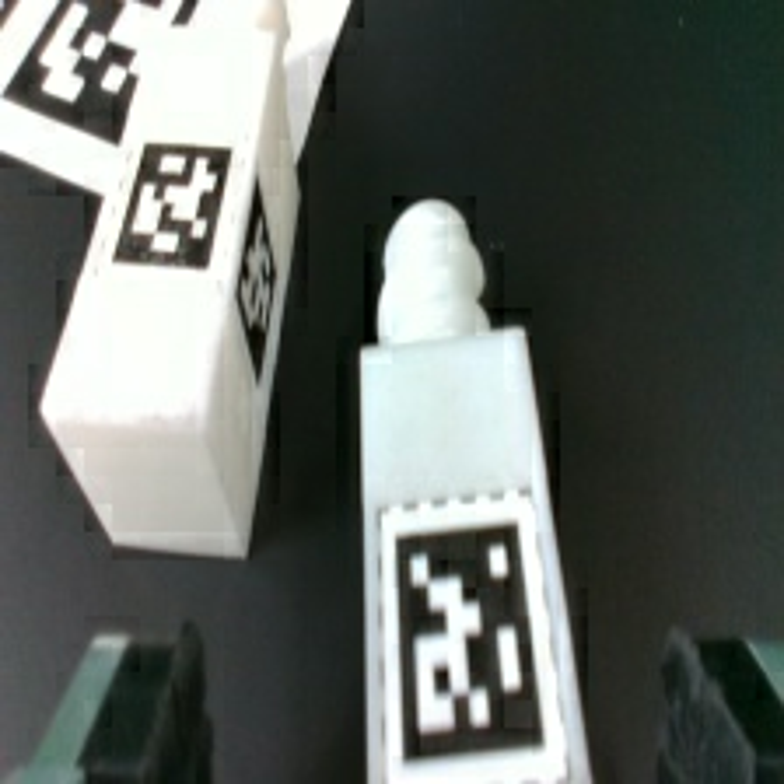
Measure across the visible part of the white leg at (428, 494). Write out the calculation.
True size ≈ 2.8 cm
Opposite edges: (366, 496), (544, 492)
Apparent size = √((544 - 366)² + (496 - 492)²) = 178 px
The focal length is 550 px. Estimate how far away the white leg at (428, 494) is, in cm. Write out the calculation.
Depth = focal length · true size / apparent size = 550 · 2.8 / 178 = 8.7 cm
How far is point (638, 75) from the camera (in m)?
0.170
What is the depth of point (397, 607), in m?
0.081
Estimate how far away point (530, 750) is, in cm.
7.5
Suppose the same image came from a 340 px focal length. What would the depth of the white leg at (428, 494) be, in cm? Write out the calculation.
Depth = focal length · true size / apparent size = 340 · 2.8 / 178 = 5.3 cm
